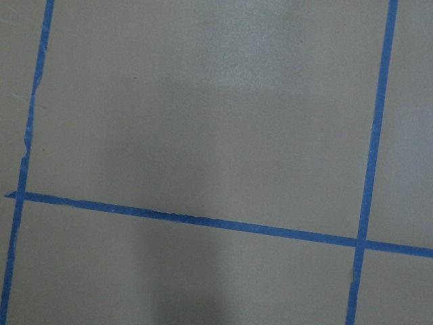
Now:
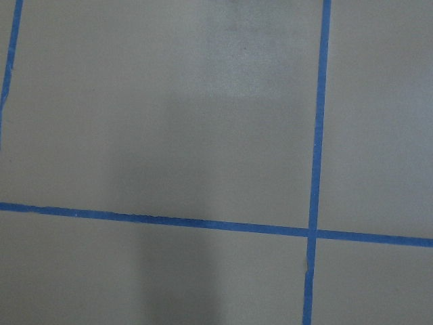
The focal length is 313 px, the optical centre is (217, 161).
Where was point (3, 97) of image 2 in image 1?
[36, 80]
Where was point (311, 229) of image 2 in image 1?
[360, 240]
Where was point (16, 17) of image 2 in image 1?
out of view
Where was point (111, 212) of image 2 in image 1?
[150, 210]
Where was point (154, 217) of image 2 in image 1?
[195, 217]
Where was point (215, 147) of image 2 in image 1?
[263, 147]
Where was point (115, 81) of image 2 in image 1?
[158, 70]
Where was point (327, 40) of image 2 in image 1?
[392, 38]
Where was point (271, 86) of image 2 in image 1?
[328, 84]
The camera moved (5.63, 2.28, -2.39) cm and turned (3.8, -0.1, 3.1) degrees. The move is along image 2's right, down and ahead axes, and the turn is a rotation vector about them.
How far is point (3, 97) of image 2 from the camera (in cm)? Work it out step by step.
In image 1: (36, 80)
Lens distortion: small
Without the rotation = (36, 80) rotated by (-3.8, 0.1, -3.1) degrees = (36, 112)
Parallax in x = 36 − 3 = 33 px
Pixels from centre = 36 − 217 = -181 px
Depth = (focal length × move right − pixels from centre × move ahead) / parallax = (313 × 5.63 − (-181) × (-2.39)) / 33 = (1762.19 − 432.59) / 33 = 1329.6 / 33 = 40.3 cm
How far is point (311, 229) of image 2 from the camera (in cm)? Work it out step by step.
In image 1: (360, 240)
Lens distortion: small
Without the rotation = (360, 240) rotated by (-3.8, 0.1, -3.1) degrees = (368, 254)
Parallax in x = 368 − 311 = 57 px
Pixels from centre = 368 − 217 = 151 px
Depth = (focal length × move right − pixels from centre × move ahead) / parallax = (313 × 5.63 − 151 × (-2.39)) / 57 = (1762.19 − (-360.89)) / 57 = 2123.08 / 57 = 37.2 cm
